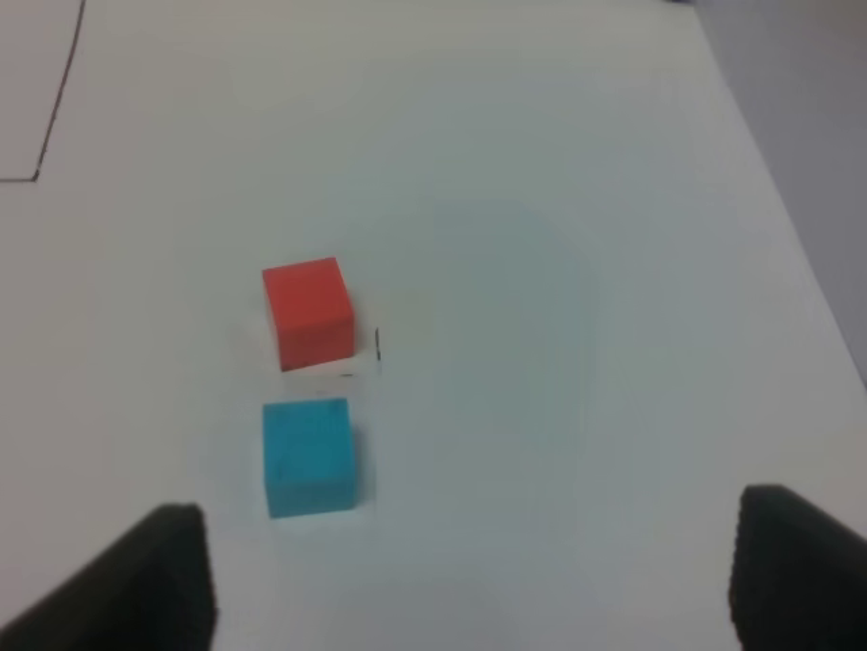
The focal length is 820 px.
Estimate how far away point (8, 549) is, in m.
0.37
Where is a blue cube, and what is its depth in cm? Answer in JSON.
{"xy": [312, 468], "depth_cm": 37.1}
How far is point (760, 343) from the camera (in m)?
0.49
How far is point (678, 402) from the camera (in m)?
0.46
